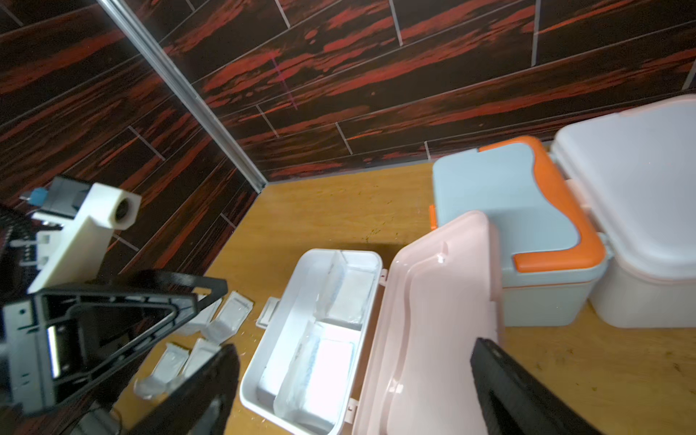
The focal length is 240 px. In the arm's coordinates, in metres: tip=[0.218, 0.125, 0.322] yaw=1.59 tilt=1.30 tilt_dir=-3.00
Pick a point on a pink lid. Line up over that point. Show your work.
Pink lid: pixel (440, 304)
Going straight down, the gripper lands at: (433, 427)
Gap right in the image ≈ 0.031 m
Gap up in the image ≈ 0.093 m
Image right, in the arm's axes = (cos(yaw), sin(yaw)) = (cos(1.59), sin(1.59)) = (-0.019, 1.000)
Image up, in the arm's axes = (-sin(yaw), cos(yaw)) = (-1.000, -0.019)
Move = gap right × image right + gap up × image up = 0.031 × (-0.019, 1.000) + 0.093 × (-1.000, -0.019) = (-0.094, 0.029) m
Goal = tip + move = (0.218, 0.125) + (-0.094, 0.029) = (0.124, 0.154) m
Length of the move = √((-0.094)² + 0.029²) = 0.098 m
Lined up already (within 0.02 m)? 0.098 ≥ 0.02, so no
